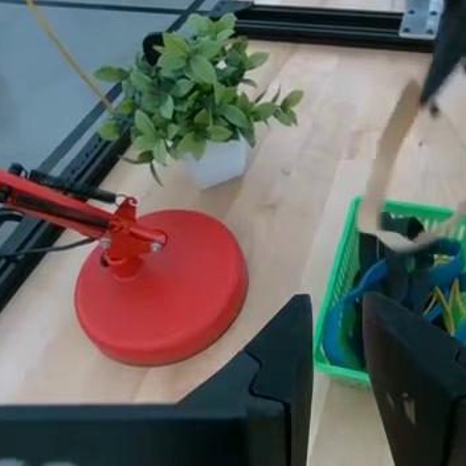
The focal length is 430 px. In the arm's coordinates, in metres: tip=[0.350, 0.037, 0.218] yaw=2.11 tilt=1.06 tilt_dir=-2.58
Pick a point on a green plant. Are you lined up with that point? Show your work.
Green plant: at (187, 109)
Where the gripper would land if lowered vertically: below the image
Offset right in the image ≈ -0.107 m
Offset up in the image ≈ 0.257 m
Image right, in the arm's axes = (cos(yaw), sin(yaw)) = (cos(2.11), sin(2.11)) = (-0.513, 0.858)
Image up, in the arm's axes = (-sin(yaw), cos(yaw)) = (-0.858, -0.513)
Move = offset right × image right + offset up × image up = -0.107 × (-0.513, 0.858) + 0.257 × (-0.858, -0.513) = (-0.166, -0.224) m
Goal = tip + move = (0.350, 0.037) + (-0.166, -0.224) = (0.184, -0.187) m
Length of the move = √((-0.166)² + (-0.224)²) = 0.279 m
Lined up (within 0.02 m)? 0.279 ≥ 0.02, so no
